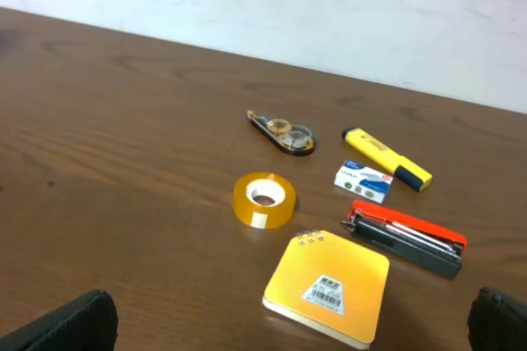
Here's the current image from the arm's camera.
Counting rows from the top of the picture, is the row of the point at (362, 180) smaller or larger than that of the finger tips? The row number is smaller for the point at (362, 180).
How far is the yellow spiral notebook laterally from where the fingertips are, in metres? 0.027 meters right or so.
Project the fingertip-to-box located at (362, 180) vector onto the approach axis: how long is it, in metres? 0.264 meters or so.
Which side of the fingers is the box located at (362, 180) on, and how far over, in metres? Probably 0.073 meters right.
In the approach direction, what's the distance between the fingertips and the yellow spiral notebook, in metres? 0.138 meters ahead.
